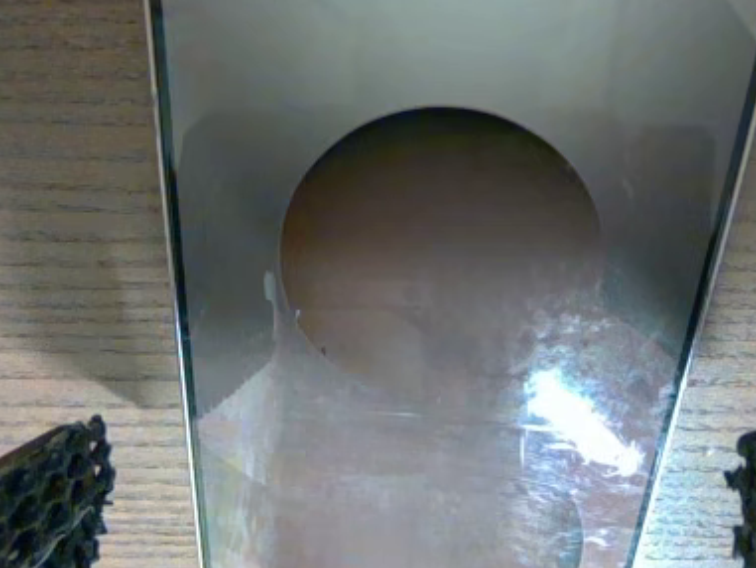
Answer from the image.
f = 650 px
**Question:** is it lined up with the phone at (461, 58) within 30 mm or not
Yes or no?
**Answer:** No

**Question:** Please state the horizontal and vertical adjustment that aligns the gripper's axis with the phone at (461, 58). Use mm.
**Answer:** Go 4 mm to the right and 56 mm up.

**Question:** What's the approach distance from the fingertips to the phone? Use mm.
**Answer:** The phone: 20 mm.

